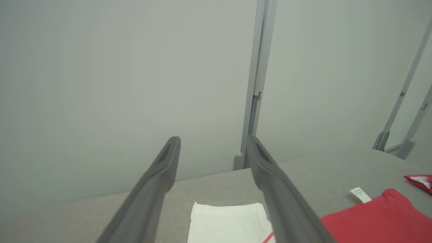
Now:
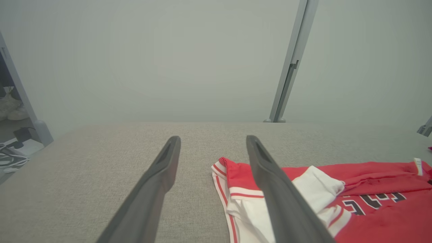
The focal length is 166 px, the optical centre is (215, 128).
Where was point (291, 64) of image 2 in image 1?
[254, 95]
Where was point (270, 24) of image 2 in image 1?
[227, 59]
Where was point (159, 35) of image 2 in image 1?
[98, 81]
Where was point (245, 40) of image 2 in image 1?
[202, 77]
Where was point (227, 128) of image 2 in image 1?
[190, 196]
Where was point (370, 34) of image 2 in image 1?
[324, 59]
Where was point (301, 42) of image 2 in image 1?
[261, 73]
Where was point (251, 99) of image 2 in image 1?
[218, 136]
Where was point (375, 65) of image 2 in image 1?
[332, 87]
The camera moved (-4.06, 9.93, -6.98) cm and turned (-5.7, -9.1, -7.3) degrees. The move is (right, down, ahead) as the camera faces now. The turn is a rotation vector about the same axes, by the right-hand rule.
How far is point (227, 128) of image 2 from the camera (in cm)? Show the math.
In image 1: (190, 196)
Lens distortion: small
Without the rotation = (190, 196) rotated by (5.7, 9.1, 7.3) degrees = (210, 175)
Disparity in y = 175 - 128 = 47 px
Pixels from centre = 175 - 128 = 47 px
Depth = (focal length * move down - pixels from centre * move ahead) / disparity = (166 * 9.93 - 47 * (-6.98)) / 47 = (1648.38 - (-328.06)) / 47 = 1976.44 / 47 = 42.1 cm
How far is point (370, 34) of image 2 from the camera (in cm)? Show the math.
In image 1: (324, 59)
Lens distortion: too large to triangulate
Depth ~ 63.3 cm
